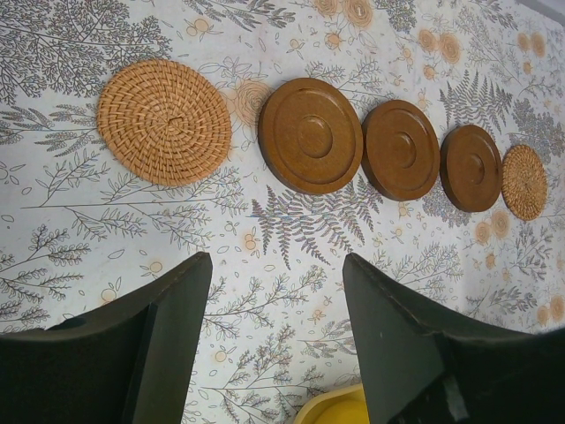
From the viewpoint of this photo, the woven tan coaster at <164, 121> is 26.2 centimeters away.
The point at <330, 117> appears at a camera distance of 32.9 centimeters.
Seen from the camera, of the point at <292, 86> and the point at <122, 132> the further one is the point at <292, 86>.
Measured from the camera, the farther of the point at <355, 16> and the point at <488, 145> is the point at <488, 145>.
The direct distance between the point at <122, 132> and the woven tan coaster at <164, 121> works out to 3.2 centimeters.
